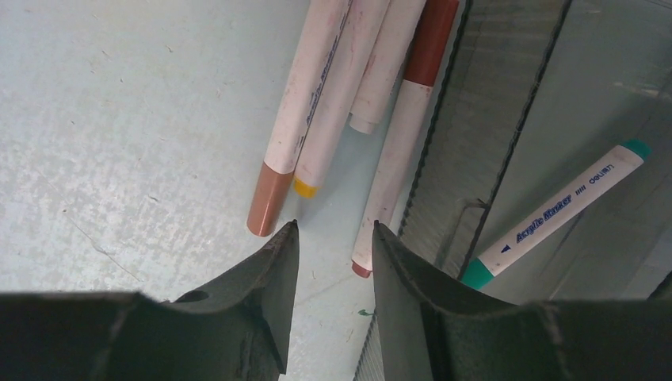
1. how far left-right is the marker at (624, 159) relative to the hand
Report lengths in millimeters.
140 right
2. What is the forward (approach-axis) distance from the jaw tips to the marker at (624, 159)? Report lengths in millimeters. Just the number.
34
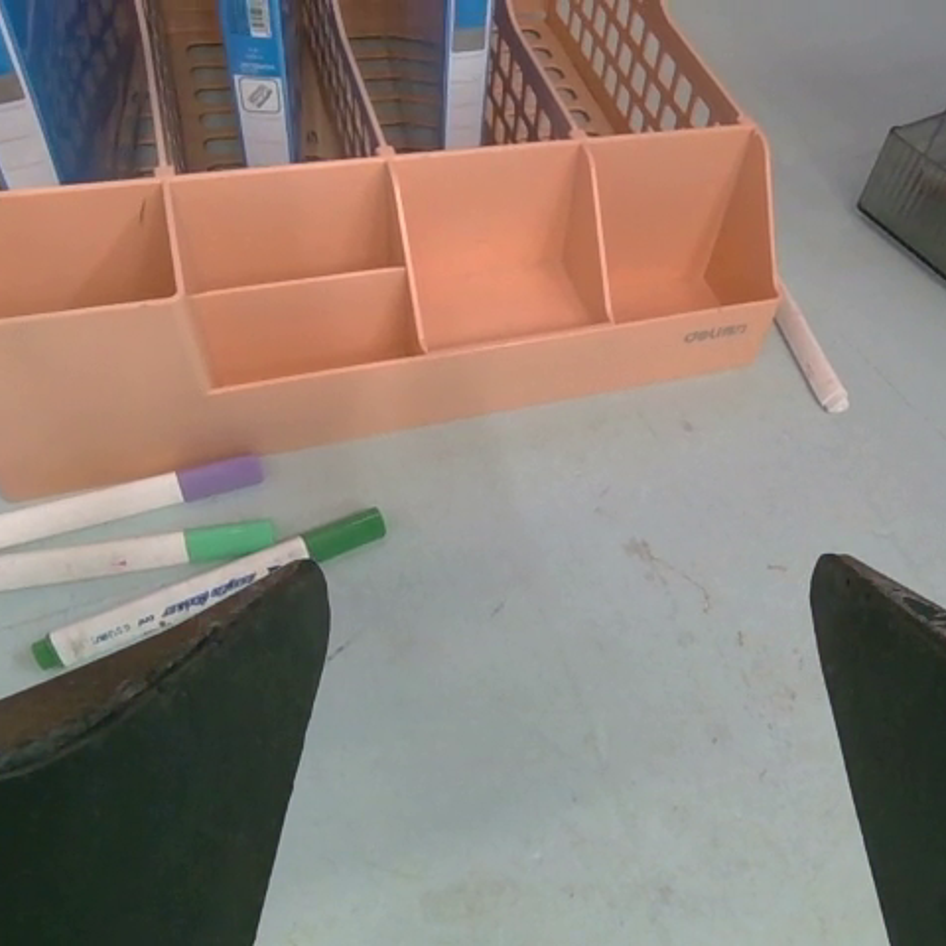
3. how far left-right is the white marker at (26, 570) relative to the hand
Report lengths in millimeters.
187 left
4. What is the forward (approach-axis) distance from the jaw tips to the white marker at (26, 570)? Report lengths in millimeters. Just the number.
79
